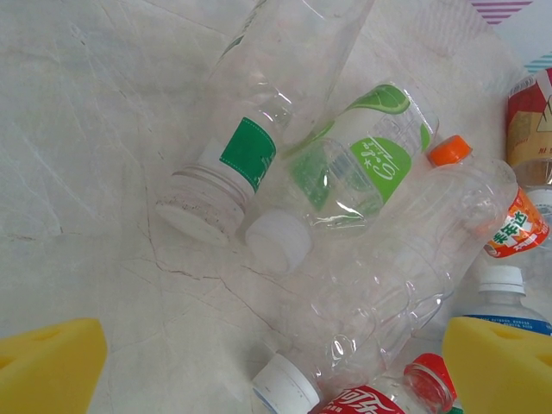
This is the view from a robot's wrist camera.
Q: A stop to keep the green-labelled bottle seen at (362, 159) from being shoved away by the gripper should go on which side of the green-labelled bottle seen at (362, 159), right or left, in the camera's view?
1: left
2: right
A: 2
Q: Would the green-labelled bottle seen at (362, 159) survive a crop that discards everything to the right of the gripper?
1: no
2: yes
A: 1
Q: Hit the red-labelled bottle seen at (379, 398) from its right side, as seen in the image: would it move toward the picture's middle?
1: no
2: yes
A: 2
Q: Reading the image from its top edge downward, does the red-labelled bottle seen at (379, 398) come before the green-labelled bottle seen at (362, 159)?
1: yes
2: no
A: 2
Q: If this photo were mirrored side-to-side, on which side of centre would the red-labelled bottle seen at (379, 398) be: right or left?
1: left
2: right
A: 1
